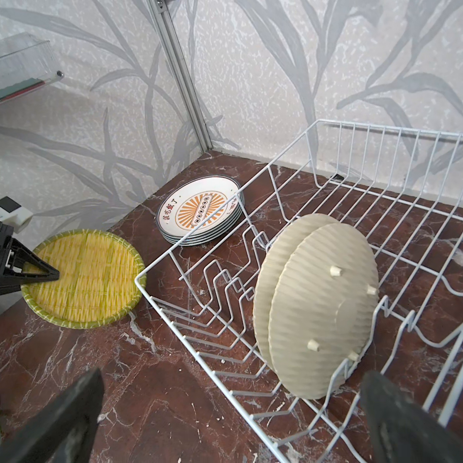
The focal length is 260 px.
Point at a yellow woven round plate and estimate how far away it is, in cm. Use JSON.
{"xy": [95, 293], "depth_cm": 42.3}
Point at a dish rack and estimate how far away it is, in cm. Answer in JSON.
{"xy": [421, 187], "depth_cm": 48.7}
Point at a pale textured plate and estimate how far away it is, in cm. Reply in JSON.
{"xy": [323, 306], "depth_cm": 25.2}
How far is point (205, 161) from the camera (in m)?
0.796
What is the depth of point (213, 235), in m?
0.520
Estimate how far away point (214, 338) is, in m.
0.397
